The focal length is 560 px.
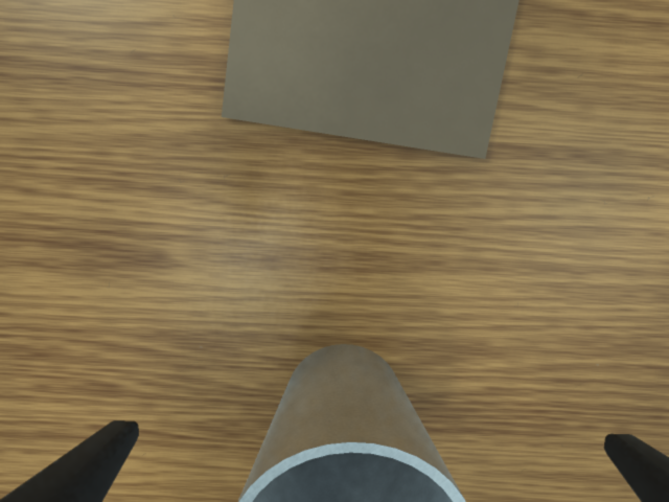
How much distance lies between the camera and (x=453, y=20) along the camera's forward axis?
206mm

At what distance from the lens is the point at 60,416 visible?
24.7 centimetres

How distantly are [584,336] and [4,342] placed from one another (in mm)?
247

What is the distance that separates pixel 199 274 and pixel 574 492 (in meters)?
0.20

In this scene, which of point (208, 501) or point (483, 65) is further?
point (208, 501)

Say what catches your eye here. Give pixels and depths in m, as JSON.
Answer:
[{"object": "cup", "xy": [347, 418], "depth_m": 0.163}]

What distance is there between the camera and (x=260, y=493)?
18.5cm

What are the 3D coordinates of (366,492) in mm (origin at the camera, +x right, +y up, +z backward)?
(12, -94, -220)

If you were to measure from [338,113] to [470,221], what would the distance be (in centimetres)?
6.9

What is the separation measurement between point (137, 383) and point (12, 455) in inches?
2.68

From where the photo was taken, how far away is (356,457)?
9.45 inches

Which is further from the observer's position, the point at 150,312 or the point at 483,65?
the point at 150,312

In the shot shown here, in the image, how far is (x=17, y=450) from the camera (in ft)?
0.82

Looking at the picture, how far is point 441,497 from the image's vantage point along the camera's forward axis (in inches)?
7.05

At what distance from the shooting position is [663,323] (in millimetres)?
240

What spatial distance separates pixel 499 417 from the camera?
24.9 cm

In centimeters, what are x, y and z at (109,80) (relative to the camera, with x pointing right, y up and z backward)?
(-8.6, 6.5, -21.6)

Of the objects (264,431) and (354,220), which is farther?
(264,431)
